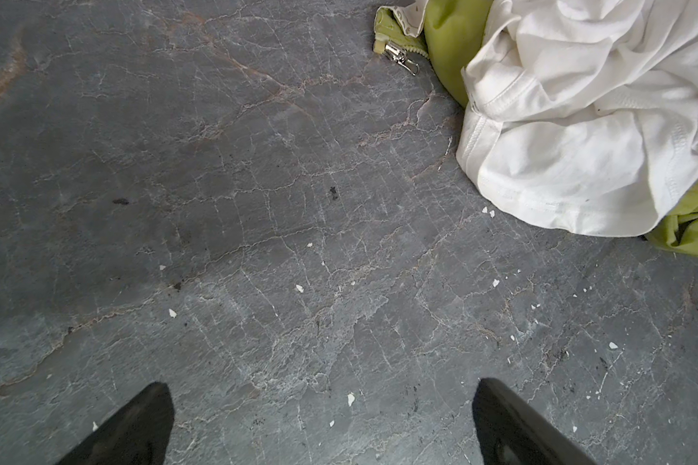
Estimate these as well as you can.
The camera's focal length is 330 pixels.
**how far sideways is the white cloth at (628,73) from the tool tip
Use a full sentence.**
The lateral offset of the white cloth at (628,73) from the gripper fingertips is 8.7 inches right.

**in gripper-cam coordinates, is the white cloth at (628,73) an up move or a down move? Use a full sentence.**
As shown by the wrist cam, the gripper reaches the white cloth at (628,73) in aim by moving up.

